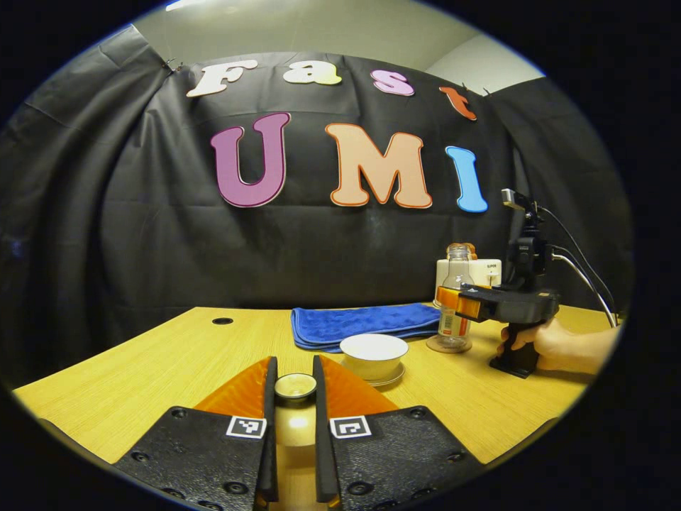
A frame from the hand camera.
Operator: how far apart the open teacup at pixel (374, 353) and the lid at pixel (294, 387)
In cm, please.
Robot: approximately 15.8 centimeters
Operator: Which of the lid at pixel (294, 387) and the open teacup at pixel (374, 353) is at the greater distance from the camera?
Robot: the open teacup
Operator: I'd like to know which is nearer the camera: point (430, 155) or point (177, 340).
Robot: point (177, 340)
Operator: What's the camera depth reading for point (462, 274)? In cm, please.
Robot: approximately 34.4 centimeters
